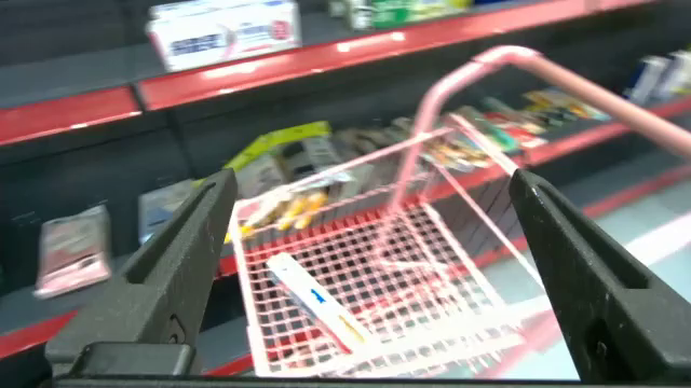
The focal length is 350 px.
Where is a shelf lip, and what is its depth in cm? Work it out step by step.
Location: (41, 119)
Edge pixels: (64, 97), (71, 129)
Span in pixels = sqrt((71 - 64)^2 + (129 - 97)^2) = 33 px
Actual span: about 4.2 cm
Distance = focal length * actual span / span in pixels = 350 * 4.2 / 33 = 44.5 cm
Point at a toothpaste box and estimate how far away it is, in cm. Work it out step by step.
Location: (339, 323)
Edge pixels: (308, 313), (328, 294)
Span in pixels = sqrt((328 - 308)^2 + (313 - 294)^2) = 28 px
Actual span: about 4.0 cm
Distance = focal length * actual span / span in pixels = 350 * 4.0 / 28 = 50.0 cm
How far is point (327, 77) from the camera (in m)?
0.886
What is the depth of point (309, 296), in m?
0.526
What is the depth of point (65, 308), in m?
0.682
